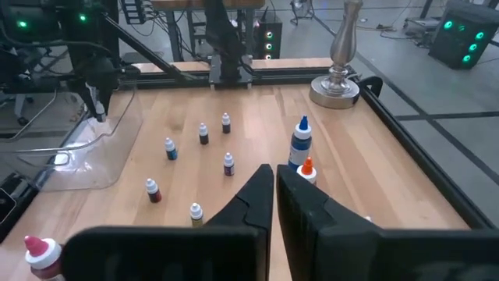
Assuming the lens faces north, is the tiny bottle at column 42, row 256 west or east of the small dark bottle at column 203, row 129?
West.
After giving the photo a quarter turn to the left, is the gripper below or above the small dark bottle at column 203, row 129?
Above.
If the two objects were slid sideways until they lined up along the camera's line of sight, which would block the other from view, the small dark bottle at column 203, row 129 or the tiny bottle at column 42, row 256?
The tiny bottle.
Of the tiny bottle at column 42, row 256 and the small blue-tipped bottle at column 302, row 135, how many sit further right in the photo than the small blue-tipped bottle at column 302, row 135: none or one?
None.
A robot ignoring depth compares the image sizes of the tiny bottle at column 42, row 256 and the small dark bottle at column 203, row 129. Would it overestimate or underestimate the true size of the small dark bottle at column 203, row 129 relative to the tiny bottle at column 42, row 256?
Underestimate.
Which direction, left or right, do you sweep the small blue-tipped bottle at column 302, row 135 to get it farther from the gripper, as the camera sees it?
Right.
